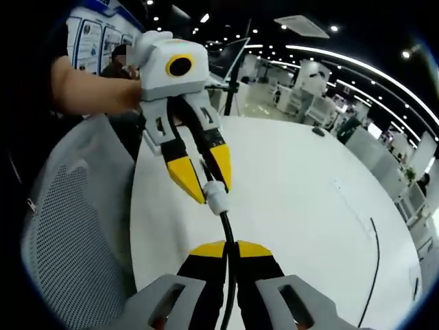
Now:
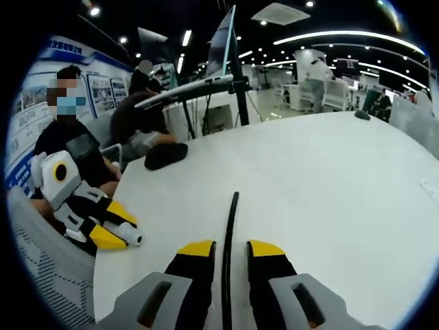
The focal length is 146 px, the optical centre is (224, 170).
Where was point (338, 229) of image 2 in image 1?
[247, 166]
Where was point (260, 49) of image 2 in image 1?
[270, 47]
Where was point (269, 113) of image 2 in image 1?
[257, 106]
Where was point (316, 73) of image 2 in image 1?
[310, 86]
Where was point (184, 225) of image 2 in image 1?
[188, 150]
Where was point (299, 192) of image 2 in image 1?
[237, 151]
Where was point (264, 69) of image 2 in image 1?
[268, 64]
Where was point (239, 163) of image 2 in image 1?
hidden
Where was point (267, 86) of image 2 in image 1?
[264, 80]
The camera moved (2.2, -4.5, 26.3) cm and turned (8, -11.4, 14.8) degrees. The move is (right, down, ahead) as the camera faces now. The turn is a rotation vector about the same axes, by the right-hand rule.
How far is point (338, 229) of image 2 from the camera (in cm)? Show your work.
In image 1: (247, 166)
Lens distortion: too large to triangulate
Depth by eye ≈ 10.7 cm
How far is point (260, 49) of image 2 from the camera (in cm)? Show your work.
In image 1: (270, 47)
Lens distortion: too large to triangulate
Depth by eye ≈ 405.6 cm
